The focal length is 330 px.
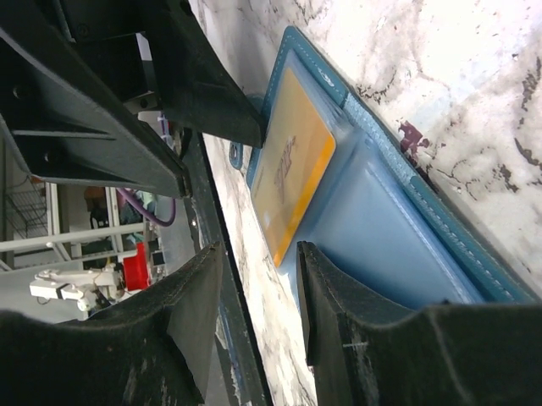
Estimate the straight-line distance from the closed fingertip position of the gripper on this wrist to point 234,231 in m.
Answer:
0.132

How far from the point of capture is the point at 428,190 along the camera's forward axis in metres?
0.091

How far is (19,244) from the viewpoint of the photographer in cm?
177.6

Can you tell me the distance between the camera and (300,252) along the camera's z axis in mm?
136

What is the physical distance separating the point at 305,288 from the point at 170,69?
13.8 cm

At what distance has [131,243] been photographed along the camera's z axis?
7.286 feet

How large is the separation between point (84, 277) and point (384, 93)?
1.127 m

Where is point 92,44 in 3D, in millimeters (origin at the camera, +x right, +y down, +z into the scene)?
(-91, -81, 164)

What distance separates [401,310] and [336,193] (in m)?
0.060

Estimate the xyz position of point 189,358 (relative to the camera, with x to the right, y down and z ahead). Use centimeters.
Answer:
(-2.4, 4.4, 9.5)

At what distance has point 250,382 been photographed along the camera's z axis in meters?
0.300

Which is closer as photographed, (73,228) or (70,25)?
(70,25)

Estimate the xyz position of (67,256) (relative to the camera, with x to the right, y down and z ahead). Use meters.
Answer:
(-1.322, 0.329, 2.105)

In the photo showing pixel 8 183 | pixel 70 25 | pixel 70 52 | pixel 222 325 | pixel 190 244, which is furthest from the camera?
pixel 8 183

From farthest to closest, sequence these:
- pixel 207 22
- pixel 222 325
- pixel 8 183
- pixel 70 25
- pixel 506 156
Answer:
pixel 8 183, pixel 222 325, pixel 207 22, pixel 70 25, pixel 506 156

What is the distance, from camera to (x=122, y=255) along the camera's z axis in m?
2.258

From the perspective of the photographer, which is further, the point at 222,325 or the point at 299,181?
the point at 222,325

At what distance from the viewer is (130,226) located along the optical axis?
6.603ft

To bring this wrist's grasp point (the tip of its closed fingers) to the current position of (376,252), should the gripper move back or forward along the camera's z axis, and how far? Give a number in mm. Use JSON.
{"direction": "back", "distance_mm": 41}

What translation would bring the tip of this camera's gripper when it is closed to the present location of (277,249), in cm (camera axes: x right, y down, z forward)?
(0.8, 0.3, 2.4)

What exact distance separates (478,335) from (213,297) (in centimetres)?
11.1

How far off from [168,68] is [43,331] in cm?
17.1

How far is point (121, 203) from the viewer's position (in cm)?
208.9

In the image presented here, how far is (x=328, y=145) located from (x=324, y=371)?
2.93 inches

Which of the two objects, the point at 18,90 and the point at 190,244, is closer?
the point at 18,90

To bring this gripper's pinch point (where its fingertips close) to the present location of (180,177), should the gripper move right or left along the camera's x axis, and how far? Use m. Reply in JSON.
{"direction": "left", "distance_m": 0.032}

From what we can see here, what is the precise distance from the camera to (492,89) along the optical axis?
0.259ft
